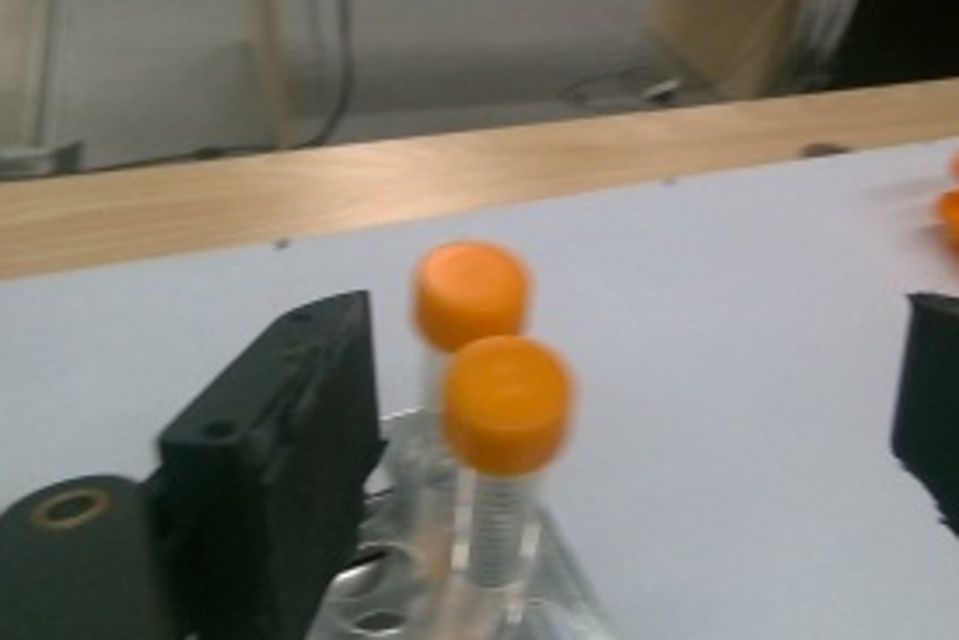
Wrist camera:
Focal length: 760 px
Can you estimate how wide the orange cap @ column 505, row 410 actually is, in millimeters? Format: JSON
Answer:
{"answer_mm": 19}
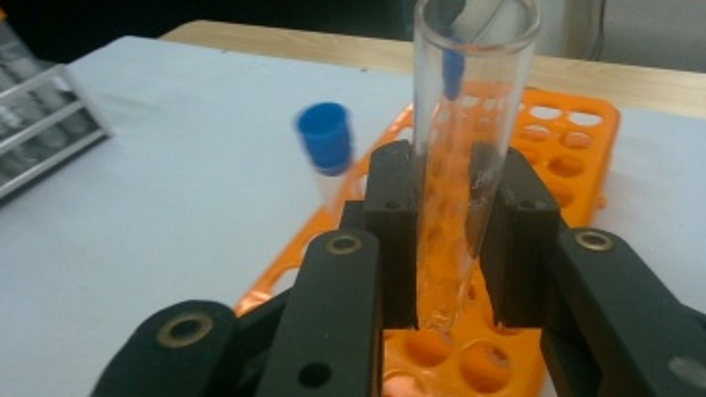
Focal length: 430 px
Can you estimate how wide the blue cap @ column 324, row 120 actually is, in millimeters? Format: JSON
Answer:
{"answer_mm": 13}
